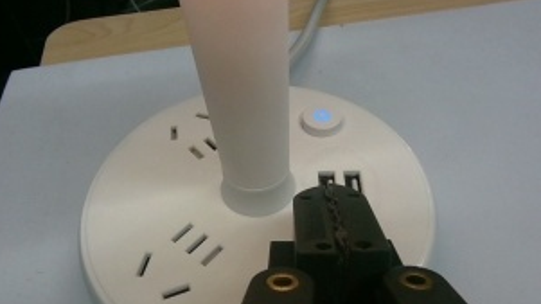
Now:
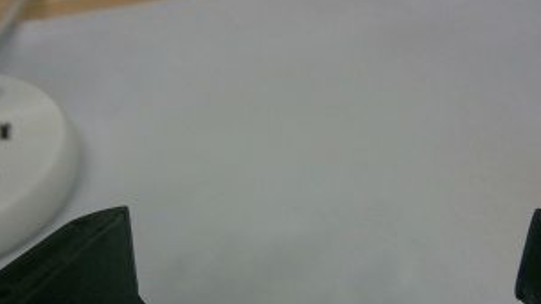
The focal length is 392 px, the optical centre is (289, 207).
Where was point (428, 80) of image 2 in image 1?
out of view
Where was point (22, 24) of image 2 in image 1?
[320, 31]
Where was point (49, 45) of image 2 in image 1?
[352, 57]
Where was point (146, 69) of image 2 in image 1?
[476, 98]
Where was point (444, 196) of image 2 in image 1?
out of view
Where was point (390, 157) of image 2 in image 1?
out of view
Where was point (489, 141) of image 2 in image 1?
out of view
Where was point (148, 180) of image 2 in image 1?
[513, 279]
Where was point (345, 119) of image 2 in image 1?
out of view
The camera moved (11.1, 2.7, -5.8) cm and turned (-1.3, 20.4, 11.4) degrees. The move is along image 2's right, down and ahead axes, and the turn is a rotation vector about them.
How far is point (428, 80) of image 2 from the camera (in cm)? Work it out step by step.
Match in image 1: out of view, so can't triangulate
Depth ≈ 32.5 cm
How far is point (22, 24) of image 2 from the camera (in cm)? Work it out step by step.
Match in image 1: (320, 31)
Lens distortion: small
Corrected for the turn = (320, 31) rotated by (1.3, -20.4, -11.4) degrees = (138, 22)
Disparity in x = 138 − 22 = 116 px
Pixels from centre = 138 − 289 = -151 px
Depth = (focal length × move right − pixels from centre × move ahead) / disparity = (392 × 11.1 − (-151) × (-5.8)) / 116 = (4351.2 − 875.8) / 116 = 3475.4 / 116 = 30.0 cm
